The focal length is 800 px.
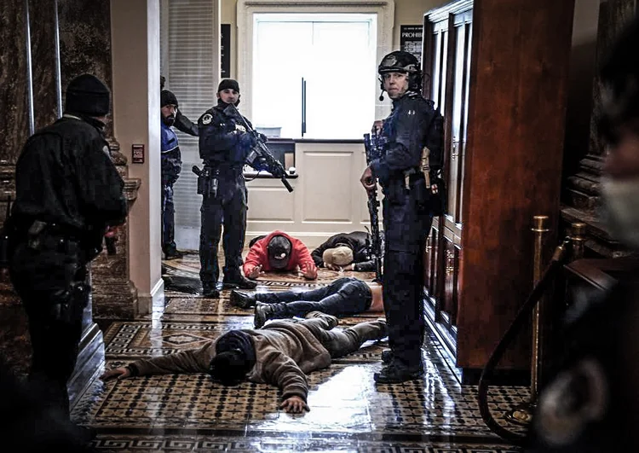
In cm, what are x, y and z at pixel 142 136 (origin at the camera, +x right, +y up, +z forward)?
(-119, 61, 543)

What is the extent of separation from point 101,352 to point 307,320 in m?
1.19

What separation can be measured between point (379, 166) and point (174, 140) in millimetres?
3718

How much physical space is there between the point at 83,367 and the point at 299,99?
16.7ft

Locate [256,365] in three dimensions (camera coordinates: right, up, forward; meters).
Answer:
(-0.34, -0.73, 4.25)

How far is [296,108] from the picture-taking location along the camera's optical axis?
8758mm

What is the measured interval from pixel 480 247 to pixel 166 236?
426 cm

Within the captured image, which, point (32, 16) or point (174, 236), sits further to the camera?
point (174, 236)

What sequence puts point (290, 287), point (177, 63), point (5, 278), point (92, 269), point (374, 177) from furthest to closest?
point (177, 63)
point (290, 287)
point (92, 269)
point (374, 177)
point (5, 278)

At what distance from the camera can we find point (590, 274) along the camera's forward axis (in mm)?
2906

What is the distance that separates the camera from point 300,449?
345cm

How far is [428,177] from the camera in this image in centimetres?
414

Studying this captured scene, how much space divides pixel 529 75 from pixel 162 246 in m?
4.65

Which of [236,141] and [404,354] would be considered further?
[236,141]

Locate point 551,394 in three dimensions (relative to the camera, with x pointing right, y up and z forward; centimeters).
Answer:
(34, -24, 117)

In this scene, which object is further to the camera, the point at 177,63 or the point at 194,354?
the point at 177,63

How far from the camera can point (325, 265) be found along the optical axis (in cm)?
745

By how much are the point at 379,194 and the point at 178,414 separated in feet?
15.9

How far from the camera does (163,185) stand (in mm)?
7551

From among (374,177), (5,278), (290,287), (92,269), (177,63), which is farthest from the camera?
(177,63)

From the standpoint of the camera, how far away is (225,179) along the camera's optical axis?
6266 mm

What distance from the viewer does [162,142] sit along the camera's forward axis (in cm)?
740

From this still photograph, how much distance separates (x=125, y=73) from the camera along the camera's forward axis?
211 inches
